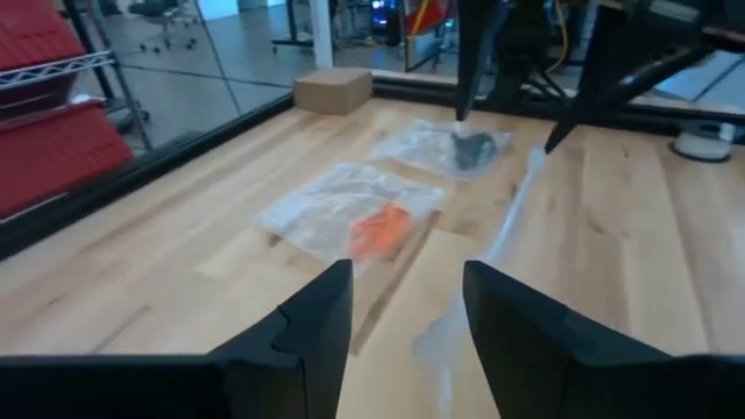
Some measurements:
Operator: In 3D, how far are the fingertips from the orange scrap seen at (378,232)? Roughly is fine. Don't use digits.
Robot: Twenty-six centimetres.
